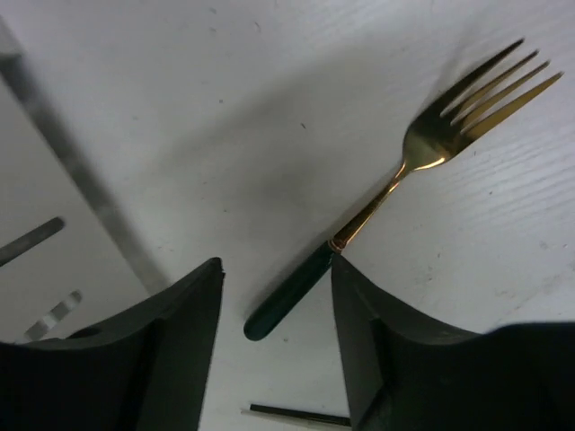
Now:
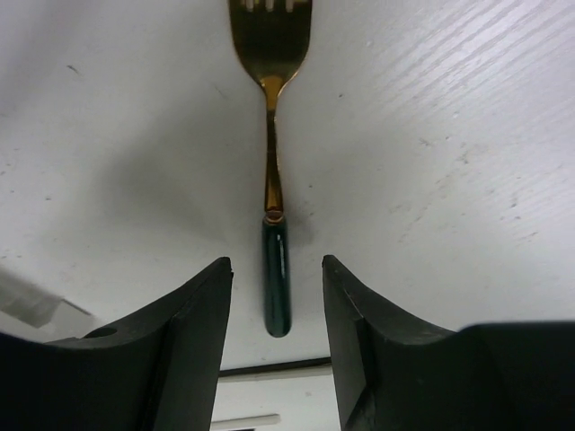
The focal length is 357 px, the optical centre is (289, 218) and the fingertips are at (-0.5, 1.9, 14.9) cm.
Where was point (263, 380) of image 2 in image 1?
[318, 429]
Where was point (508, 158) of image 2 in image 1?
out of view
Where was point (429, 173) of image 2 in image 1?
[539, 270]
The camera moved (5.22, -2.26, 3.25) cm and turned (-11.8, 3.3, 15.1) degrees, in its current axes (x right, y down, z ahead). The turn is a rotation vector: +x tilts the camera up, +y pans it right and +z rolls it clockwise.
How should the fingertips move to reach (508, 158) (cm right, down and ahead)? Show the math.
In image 1: out of view, so can't triangulate
Depth: about 13.3 cm
Right of the camera: about 8.3 cm
Down from the camera: about -2.3 cm
From the fingertips = (right, down, depth) - fingertips = (8.3, -2.3, 13.3) - (-0.5, 1.9, 14.9) = (8.8, -4.2, -1.6) cm
Would the fingertips close on that exact spot? no
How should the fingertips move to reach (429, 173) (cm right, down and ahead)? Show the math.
In image 1: (539, 270)
Lens distortion: small
With the camera's turn undone = (539, 270) rotated by (11.8, -3.3, -15.1) degrees = (507, 134)
Shift in x = 507 - 429 = 78 px
Pixels from centre = 507 - 289 = 218 px
Depth = (focal length * move right - pixels from centre * move ahead) / shift = (357 * 5.22 - 218 * 3.25) / 78 = (1863.54 - 708.5) / 78 = 1155.04 / 78 = 14.8 cm
Right of the camera = (x - centre x) * depth / focal length = (429 - 289) * 14.8 / 357 = 5.8 cm
Down from the camera = (y - centre y) * depth / focal length = (173 - 218) * 14.8 / 357 = -1.9 cm
From the fingertips = (right, down, depth) - fingertips = (5.8, -1.9, 14.8) - (-0.5, 1.9, 14.9) = (6.3, -3.8, -0.1) cm
Would the fingertips close on that exact spot? no
